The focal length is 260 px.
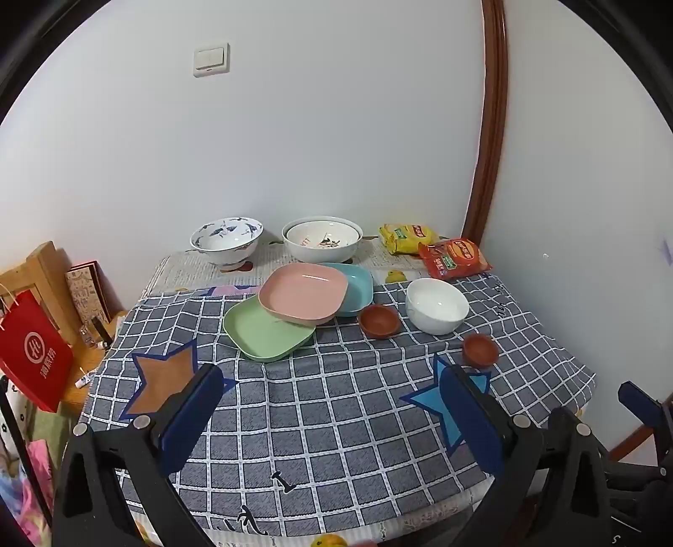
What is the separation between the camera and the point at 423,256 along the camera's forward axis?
60.8cm

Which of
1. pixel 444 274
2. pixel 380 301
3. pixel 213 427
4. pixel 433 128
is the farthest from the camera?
pixel 433 128

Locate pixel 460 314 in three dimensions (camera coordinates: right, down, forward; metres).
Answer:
(0.235, 0.040, 0.435)

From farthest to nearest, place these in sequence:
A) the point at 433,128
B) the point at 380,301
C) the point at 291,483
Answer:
the point at 433,128 > the point at 380,301 > the point at 291,483

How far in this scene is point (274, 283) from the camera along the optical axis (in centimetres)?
47.2

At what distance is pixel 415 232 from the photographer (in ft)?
2.274

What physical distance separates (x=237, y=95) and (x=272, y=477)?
75.0 centimetres

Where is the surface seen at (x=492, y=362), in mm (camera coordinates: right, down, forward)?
(264, 116, 359)

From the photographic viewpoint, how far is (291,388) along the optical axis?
1.151 feet

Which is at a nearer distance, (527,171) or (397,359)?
(397,359)

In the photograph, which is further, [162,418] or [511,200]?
[511,200]

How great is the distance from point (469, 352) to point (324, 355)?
9.75 inches

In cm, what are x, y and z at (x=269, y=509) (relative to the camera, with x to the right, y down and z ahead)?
(-7.1, 24.4, 20.9)

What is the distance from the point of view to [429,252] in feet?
1.941

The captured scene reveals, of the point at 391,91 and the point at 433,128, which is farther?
the point at 433,128

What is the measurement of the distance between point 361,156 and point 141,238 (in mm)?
677

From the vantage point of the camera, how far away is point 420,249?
0.623 m

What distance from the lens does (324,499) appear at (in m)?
0.226

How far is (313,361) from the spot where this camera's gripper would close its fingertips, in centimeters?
25.2

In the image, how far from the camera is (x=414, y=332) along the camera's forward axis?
455 mm

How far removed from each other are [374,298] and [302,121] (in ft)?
1.542

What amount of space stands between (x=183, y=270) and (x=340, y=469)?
0.571 metres

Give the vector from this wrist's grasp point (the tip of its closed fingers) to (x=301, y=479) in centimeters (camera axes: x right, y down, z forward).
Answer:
(-3.6, 18.4, 11.4)

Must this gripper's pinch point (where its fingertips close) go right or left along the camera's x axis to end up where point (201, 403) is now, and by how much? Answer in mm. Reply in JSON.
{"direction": "left", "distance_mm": 47}

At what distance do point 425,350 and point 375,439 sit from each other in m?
0.170

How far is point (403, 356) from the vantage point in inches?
15.40

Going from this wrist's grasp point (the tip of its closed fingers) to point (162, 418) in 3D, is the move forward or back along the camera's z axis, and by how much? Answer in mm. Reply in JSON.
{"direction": "back", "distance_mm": 69}
